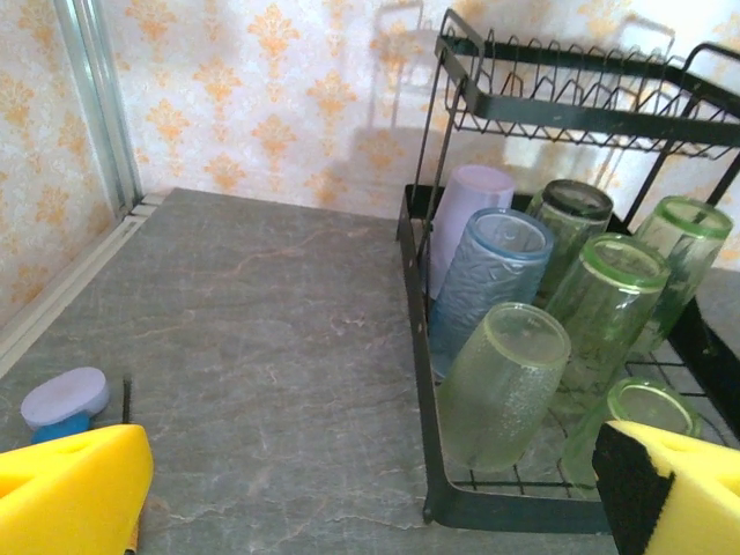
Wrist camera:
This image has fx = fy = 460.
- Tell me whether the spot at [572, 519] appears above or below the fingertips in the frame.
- Below
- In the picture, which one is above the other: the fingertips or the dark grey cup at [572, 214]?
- The dark grey cup at [572, 214]
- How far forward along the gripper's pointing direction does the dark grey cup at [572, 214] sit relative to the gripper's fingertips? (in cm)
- ~30cm
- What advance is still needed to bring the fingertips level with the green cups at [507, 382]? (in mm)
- ~165mm
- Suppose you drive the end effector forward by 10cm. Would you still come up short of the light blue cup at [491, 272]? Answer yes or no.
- Yes
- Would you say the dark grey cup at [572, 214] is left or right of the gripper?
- Right
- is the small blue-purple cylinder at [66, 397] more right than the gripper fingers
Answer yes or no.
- No
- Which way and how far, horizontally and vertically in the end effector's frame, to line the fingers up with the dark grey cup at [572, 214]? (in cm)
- Right 17cm and down 5cm
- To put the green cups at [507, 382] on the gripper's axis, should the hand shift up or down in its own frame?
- Down
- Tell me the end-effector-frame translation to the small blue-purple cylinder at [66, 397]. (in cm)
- Left 24cm, down 16cm and forward 20cm
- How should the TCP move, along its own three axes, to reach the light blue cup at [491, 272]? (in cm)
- Right 9cm, down 7cm and forward 23cm
